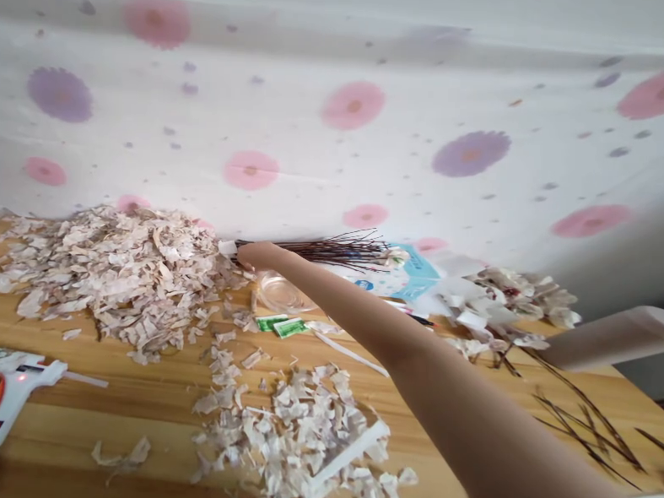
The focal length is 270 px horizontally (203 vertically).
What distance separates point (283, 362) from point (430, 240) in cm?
43.0

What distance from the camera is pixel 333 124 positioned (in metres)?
0.389

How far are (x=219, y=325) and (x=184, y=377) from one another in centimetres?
10.0

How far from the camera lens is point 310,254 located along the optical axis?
20.89 inches

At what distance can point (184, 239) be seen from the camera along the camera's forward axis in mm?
441

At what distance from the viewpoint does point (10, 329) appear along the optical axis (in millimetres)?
257

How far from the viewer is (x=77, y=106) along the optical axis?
0.257m

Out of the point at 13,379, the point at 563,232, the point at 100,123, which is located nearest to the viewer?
the point at 13,379

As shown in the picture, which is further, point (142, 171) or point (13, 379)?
point (142, 171)

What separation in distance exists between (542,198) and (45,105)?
821 millimetres

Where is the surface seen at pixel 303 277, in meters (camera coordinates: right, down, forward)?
(-0.041, 0.051, 0.386)

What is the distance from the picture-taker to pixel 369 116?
39.5cm

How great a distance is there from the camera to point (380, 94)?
372 millimetres

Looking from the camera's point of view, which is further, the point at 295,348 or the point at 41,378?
the point at 295,348

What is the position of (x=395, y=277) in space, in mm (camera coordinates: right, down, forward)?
(100, 63, 560)

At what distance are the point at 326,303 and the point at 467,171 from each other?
0.366m

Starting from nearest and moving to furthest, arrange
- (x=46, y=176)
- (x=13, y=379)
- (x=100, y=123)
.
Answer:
(x=13, y=379), (x=100, y=123), (x=46, y=176)

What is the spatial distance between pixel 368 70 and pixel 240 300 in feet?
1.567

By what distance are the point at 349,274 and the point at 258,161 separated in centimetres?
31.1

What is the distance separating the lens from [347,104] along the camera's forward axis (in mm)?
371

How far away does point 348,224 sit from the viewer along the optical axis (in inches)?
22.50

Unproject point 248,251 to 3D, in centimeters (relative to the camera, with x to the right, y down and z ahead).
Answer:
(-14.2, 0.8, 46.0)

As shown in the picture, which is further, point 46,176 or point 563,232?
point 563,232
